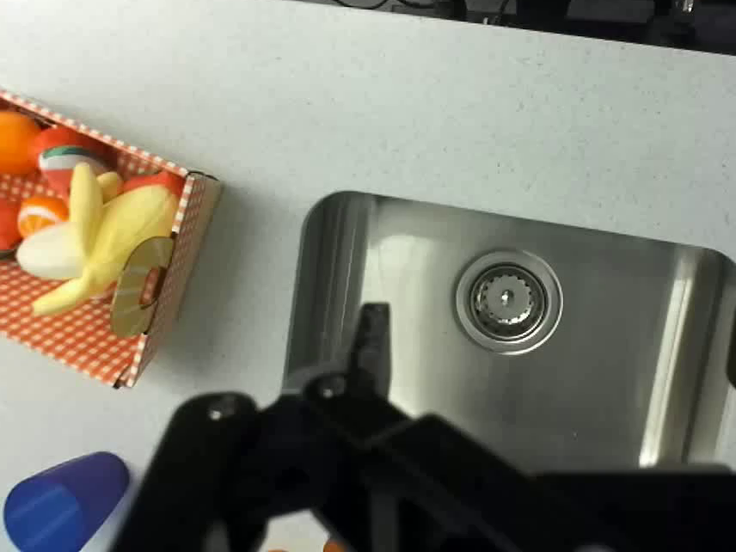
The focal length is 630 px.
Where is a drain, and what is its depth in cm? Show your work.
Position in the image: (507, 288)
Edges: (456, 302), (561, 302)
Span in pixels = 561 - 456 = 105 px
True span ≈ 11.5 cm
Distance = focal length * true span / span in pixels = 630 * 11.5 / 105 = 69.0 cm
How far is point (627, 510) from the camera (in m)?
0.09
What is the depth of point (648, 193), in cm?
51.8
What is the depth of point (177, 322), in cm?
58.5
